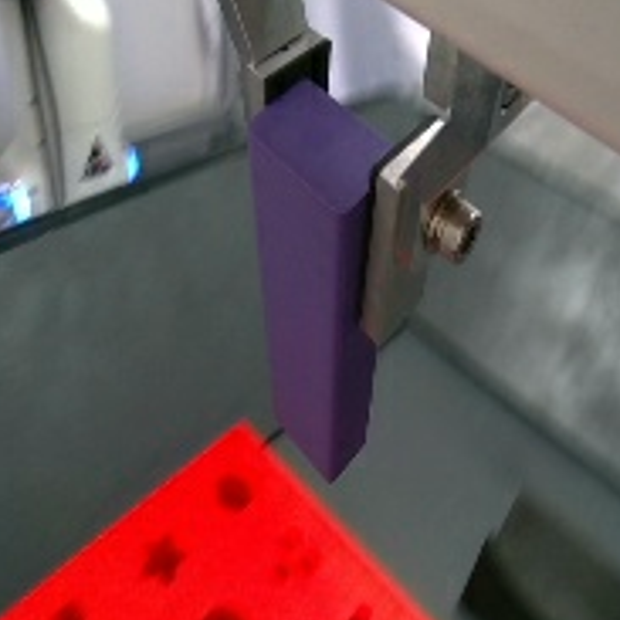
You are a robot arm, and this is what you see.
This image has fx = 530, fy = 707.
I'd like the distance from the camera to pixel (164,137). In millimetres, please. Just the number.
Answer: 1013
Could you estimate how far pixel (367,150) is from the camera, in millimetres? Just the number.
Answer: 118
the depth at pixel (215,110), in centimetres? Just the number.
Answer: 117
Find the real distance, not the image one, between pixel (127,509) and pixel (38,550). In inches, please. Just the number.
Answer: 3
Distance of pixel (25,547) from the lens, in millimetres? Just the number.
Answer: 379
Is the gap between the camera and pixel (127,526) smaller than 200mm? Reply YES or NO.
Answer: NO
